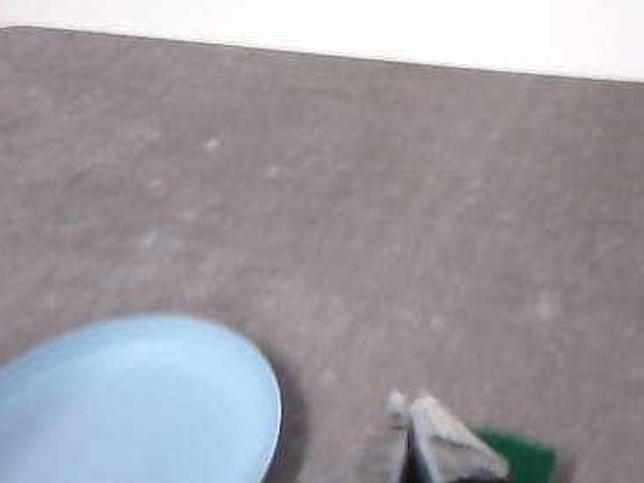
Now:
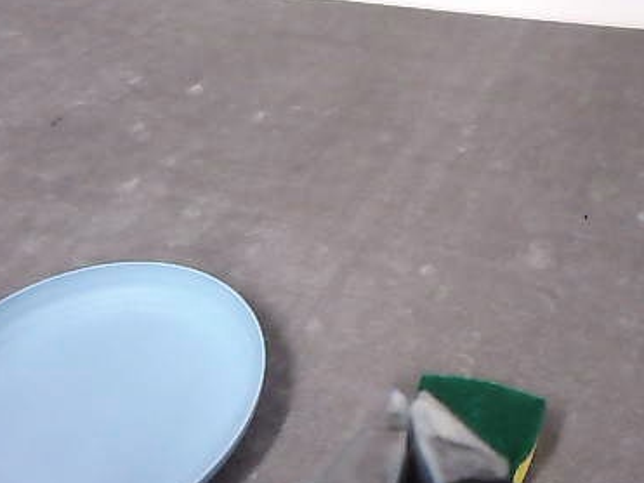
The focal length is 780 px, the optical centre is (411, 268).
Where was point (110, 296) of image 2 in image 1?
[130, 349]
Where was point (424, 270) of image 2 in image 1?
[435, 321]
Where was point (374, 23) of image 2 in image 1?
[383, 79]
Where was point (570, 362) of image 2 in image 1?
[580, 411]
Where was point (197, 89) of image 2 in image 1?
[213, 145]
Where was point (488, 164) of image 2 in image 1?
[496, 215]
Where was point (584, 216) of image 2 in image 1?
[590, 266]
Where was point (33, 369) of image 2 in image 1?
[55, 422]
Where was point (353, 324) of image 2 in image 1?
[366, 375]
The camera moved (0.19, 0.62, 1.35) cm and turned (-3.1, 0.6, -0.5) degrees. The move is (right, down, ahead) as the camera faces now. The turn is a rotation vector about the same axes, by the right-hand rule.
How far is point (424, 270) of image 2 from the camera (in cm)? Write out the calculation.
Same point in image 1: (435, 321)
Lens distortion: small
Without the rotation = (435, 321) rotated by (3.1, -0.6, 0.5) degrees = (427, 279)
Disparity in y = 279 − 270 = 9 px, too small to triangulate
Estimated depth ≈ 52.3 cm
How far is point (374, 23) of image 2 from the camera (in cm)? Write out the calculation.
Same point in image 1: (383, 79)
Lens distortion: small
Without the rotation = (383, 79) rotated by (3.1, -0.6, 0.5) degrees = (376, 33)
Disparity in y = 33 − 23 = 10 px
Pixels from centre = 33 − 268 = -235 px
Depth = (focal length × move down − pixels from centre × move ahead) ÷ disparity = (780 × 0.62 − (-235) × 1.35) ÷ 10 = (483.6 − (-317.25)) ÷ 10 = 800.85 ÷ 10 = 80.1 cm
